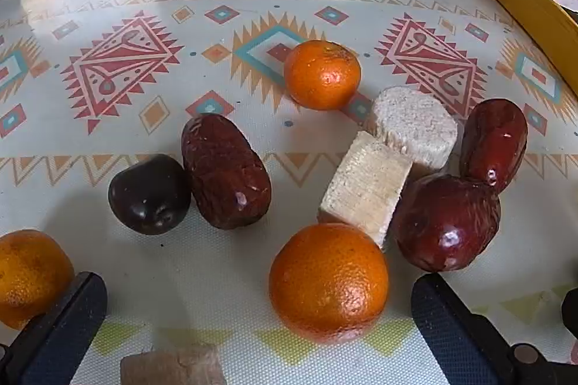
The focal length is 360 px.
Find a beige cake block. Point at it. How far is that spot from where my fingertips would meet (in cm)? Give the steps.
Where the fingertips would meet: at (259, 264), depth ≈ 13.1 cm
Beige cake block: at (360, 197), depth ≈ 10.3 cm
Ahead = object depth − fingertip depth = 10.3 − 13.1 = -2.8 cm
Right of the fingertips ≈ 3.0 cm
Down from the fingertips ≈ -2.7 cm
Total distance = √(ahead² + right² + down²) = √((-2.8)² + 3.0² + (-2.7)²) = 4.9 cm
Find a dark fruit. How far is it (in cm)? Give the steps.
Location: (149, 194)
Edge pixels: (136, 164), (167, 231)
Size in pixels = √((167 − 136)² + (231 − 164)²) = 74 px
Physical size ≈ 2.4 cm
Distance = focal length × physical size ÷ size in pixels = 360 × 2.4 ÷ 74 = 11.7 cm
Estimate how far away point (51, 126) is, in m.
0.157
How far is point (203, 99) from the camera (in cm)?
16.6
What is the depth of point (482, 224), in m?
0.096
